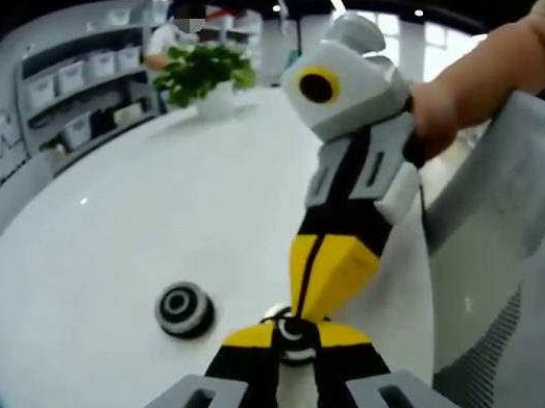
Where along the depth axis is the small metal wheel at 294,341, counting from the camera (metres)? 0.109 m
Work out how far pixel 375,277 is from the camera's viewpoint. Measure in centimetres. 15.9 cm
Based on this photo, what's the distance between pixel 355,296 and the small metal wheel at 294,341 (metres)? 0.065 m
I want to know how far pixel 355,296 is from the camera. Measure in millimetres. 149 mm
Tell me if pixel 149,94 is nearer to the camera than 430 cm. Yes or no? yes
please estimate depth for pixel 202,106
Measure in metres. 0.714 m
